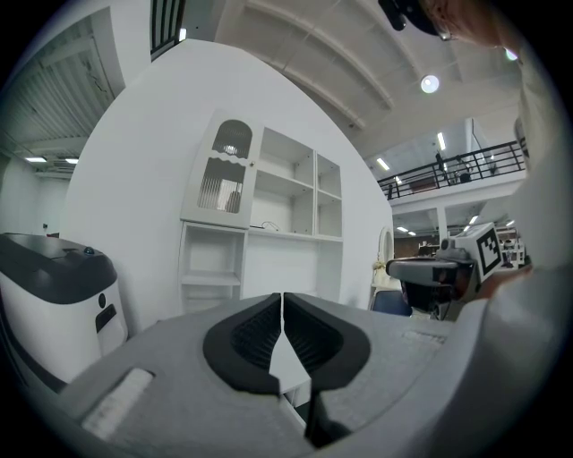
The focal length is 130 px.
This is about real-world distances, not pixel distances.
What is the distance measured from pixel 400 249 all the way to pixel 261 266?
8.161 meters

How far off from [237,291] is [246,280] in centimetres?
20.5

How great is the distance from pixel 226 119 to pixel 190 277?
82.8 cm

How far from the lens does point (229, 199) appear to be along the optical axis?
571mm

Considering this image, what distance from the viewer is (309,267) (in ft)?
3.519

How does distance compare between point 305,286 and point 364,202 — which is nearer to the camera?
point 305,286

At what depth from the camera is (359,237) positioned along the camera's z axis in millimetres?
1511

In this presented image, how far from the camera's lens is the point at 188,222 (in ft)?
1.593

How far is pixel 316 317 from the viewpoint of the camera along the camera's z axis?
6.5cm

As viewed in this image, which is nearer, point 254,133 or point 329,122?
point 254,133

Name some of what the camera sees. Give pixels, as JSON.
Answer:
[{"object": "railed mezzanine", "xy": [465, 165]}]

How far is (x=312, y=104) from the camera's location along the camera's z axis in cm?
140.9

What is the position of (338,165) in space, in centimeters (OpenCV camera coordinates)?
(44.5, -51.7, 103.7)

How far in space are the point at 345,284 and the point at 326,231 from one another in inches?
26.57

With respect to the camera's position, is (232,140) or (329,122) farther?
(329,122)

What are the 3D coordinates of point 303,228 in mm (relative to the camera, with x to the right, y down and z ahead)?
(113, 11, 894)

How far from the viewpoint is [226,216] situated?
21.87 inches

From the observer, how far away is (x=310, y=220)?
84.5 centimetres
